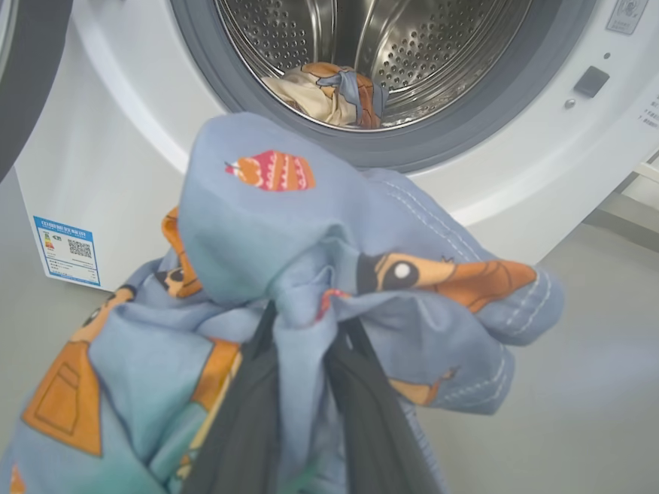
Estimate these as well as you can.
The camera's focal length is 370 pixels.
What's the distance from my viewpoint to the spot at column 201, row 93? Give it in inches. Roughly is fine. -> 13 in
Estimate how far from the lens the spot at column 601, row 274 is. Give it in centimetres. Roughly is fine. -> 103 cm
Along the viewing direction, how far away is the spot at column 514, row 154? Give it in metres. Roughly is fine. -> 0.36 m
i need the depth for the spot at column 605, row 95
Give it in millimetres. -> 316 mm
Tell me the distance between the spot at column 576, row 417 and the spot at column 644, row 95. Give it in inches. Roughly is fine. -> 23 in
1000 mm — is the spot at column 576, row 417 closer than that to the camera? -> yes
